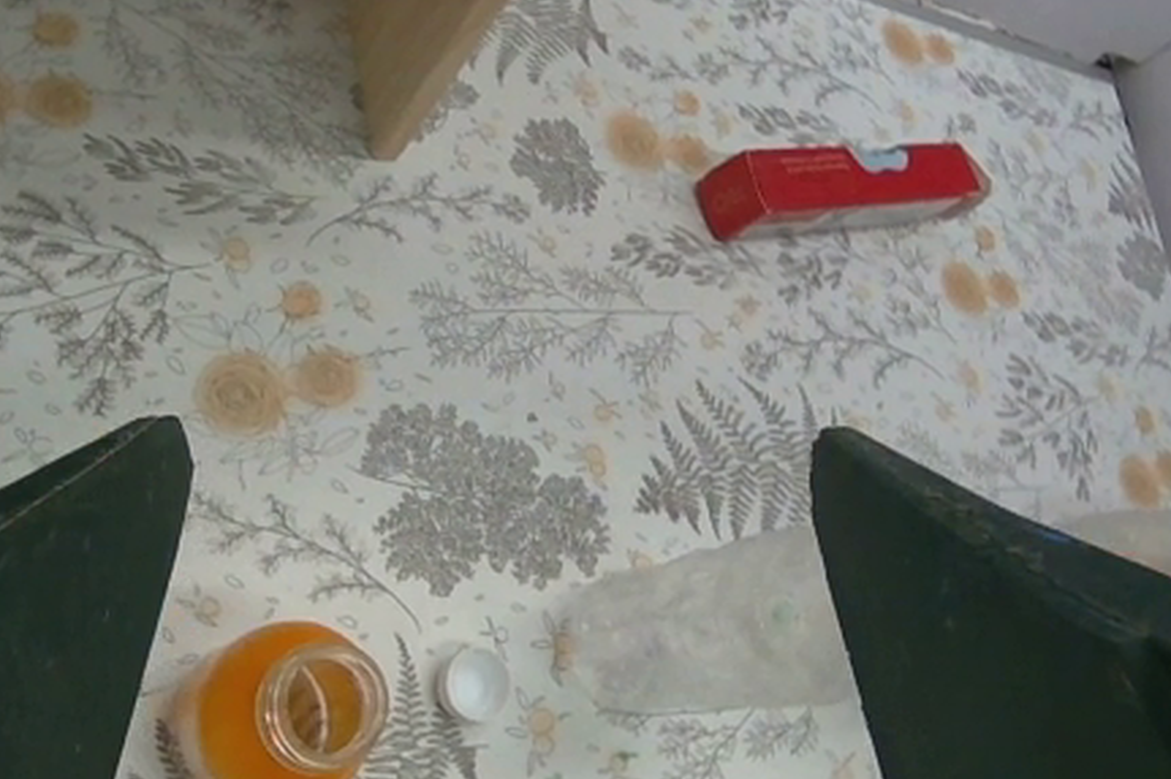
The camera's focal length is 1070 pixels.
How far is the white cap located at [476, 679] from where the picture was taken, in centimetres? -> 45.9 cm.
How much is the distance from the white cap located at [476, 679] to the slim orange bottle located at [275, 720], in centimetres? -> Around 14.9 cm.
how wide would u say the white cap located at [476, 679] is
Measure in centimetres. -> roughly 3.1 cm
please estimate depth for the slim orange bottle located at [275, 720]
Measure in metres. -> The depth is 0.325 m.
